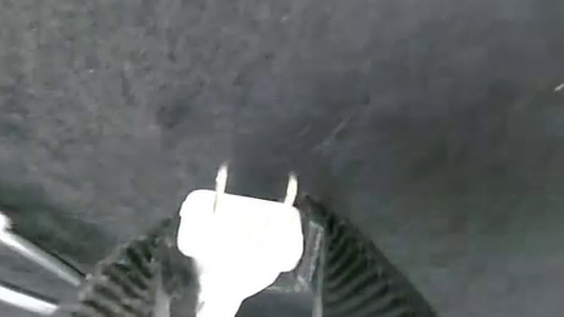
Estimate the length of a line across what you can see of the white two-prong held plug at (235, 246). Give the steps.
Physical size ≈ 2.6 cm
Edges: (178, 246), (302, 246)
Apparent size = 302 - 178 = 124 px
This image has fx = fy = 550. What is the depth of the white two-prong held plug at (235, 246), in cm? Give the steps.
Depth = focal length * physical size / apparent size = 550 * 2.6 / 124 = 11.5 cm
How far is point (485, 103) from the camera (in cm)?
12.2
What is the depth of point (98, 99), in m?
0.127
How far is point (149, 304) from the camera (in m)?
0.099
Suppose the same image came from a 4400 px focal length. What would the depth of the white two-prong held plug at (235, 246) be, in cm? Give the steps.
Depth = focal length * physical size / apparent size = 4400 * 2.6 / 124 = 92.3 cm
